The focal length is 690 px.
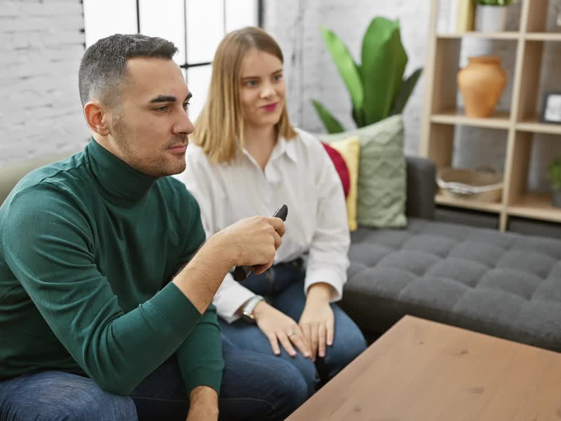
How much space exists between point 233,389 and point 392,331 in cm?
45

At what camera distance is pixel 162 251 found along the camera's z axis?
1.52 meters

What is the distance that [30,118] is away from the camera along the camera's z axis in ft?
7.42

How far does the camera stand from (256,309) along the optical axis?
1.87m

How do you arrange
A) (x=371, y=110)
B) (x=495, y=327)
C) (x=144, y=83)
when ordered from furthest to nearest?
(x=371, y=110)
(x=495, y=327)
(x=144, y=83)

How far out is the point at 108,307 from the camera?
1.20 m

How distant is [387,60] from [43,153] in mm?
1673

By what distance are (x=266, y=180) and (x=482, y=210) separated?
1714 mm

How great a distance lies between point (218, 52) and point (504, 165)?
2.28m

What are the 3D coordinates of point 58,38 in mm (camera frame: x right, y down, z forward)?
(-753, -583, 2328)

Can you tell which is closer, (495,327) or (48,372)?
(48,372)

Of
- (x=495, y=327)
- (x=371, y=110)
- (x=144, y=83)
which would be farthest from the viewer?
(x=371, y=110)

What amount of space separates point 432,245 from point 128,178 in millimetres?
1570

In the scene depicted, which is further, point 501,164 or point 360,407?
point 501,164

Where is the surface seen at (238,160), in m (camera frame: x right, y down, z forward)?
(-0.12, -0.14, 2.01)

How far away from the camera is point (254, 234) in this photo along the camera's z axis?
4.17ft

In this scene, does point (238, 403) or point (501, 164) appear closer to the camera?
point (238, 403)

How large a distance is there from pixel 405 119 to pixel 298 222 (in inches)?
77.9

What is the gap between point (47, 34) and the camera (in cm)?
228

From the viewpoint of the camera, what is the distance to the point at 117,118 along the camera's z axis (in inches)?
51.3

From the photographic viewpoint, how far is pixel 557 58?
3468 mm

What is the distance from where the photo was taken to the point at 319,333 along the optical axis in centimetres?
184
